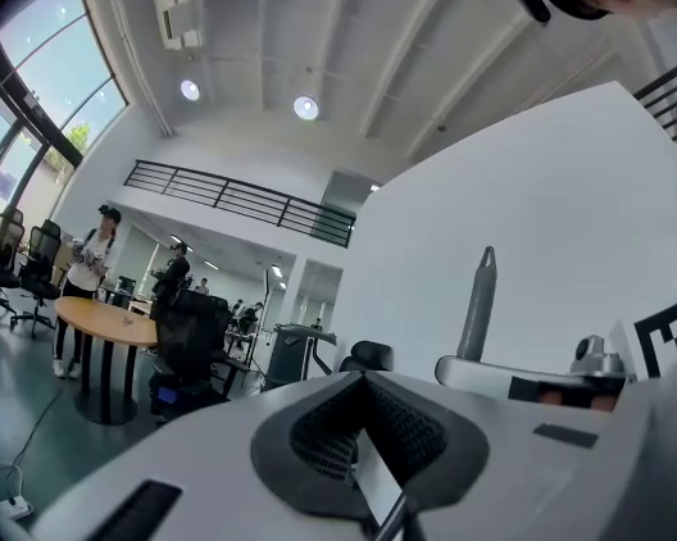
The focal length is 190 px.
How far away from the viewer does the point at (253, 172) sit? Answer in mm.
~4423 mm.
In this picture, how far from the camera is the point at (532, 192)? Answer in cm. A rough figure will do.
~49 cm.
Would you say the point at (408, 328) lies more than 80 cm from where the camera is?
Yes.
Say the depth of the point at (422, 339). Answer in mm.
~929 mm.
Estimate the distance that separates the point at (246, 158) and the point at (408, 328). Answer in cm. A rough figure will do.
~544 cm.
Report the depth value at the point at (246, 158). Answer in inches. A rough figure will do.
~175 in.
